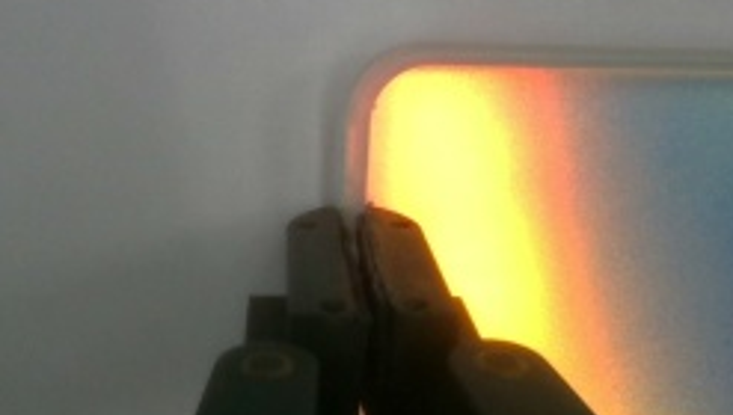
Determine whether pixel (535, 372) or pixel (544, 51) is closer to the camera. pixel (535, 372)
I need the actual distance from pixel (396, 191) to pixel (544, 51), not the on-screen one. approx. 33 mm
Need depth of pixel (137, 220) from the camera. approx. 101 mm
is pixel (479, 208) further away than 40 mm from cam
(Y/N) Y
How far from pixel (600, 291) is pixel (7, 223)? approx. 94 mm
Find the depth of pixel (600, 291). approx. 103 mm
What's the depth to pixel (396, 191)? approx. 95 mm
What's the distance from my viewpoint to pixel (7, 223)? approx. 99 mm
